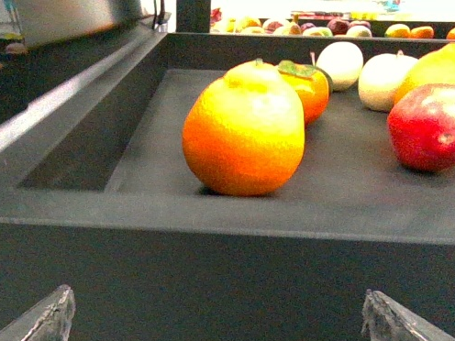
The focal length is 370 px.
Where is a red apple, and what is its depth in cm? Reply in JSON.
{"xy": [434, 124], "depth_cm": 30.0}
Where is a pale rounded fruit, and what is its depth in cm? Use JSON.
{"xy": [382, 73], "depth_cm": 46.5}
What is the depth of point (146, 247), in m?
0.154
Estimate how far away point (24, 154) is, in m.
0.204
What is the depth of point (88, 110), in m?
0.271
